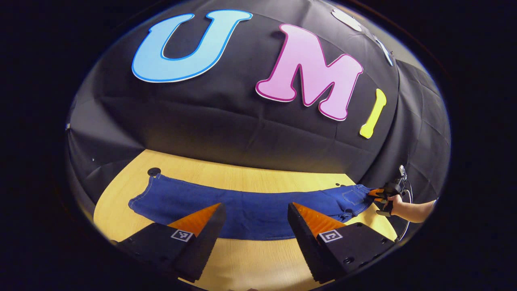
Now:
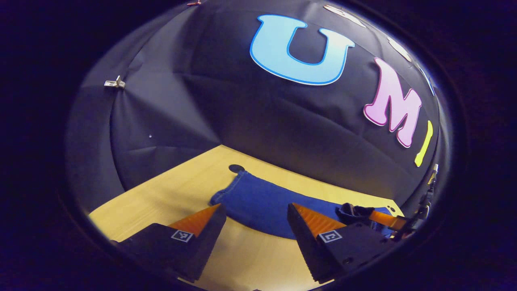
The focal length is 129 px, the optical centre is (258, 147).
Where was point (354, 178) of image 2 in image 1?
[275, 160]
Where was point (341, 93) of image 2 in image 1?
[224, 77]
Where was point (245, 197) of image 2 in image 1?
[156, 198]
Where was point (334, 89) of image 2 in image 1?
[215, 75]
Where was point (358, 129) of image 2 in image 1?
[256, 110]
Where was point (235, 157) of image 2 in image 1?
[155, 160]
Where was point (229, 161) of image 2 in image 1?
[149, 165]
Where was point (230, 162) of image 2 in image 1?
[150, 166]
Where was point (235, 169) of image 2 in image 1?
[153, 173]
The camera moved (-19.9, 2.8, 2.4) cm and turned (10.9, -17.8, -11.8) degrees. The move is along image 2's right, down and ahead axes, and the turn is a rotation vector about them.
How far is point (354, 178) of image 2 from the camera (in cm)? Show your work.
In image 1: (275, 160)
Lens distortion: too large to triangulate
Depth by eye ≈ 39.7 cm
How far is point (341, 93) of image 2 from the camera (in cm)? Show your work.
In image 1: (224, 77)
Lens distortion: too large to triangulate
Depth by eye ≈ 28.5 cm
